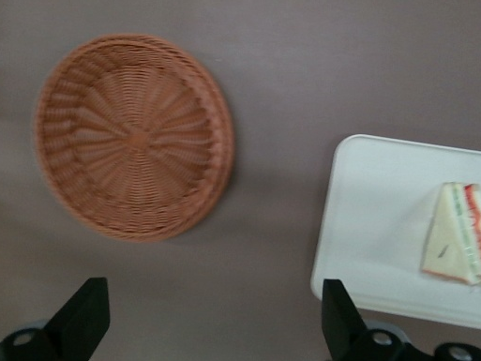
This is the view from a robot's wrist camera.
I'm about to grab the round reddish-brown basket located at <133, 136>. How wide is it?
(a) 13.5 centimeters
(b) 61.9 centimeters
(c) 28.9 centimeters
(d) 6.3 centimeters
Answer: c
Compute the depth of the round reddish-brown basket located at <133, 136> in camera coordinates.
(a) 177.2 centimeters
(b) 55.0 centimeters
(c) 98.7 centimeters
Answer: b
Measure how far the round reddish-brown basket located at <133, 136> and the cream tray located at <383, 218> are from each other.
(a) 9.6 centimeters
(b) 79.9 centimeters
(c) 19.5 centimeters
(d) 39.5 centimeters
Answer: d
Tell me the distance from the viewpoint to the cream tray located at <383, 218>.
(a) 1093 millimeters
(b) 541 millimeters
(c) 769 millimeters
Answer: b
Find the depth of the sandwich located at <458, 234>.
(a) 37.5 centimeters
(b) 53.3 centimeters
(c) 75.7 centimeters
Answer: b
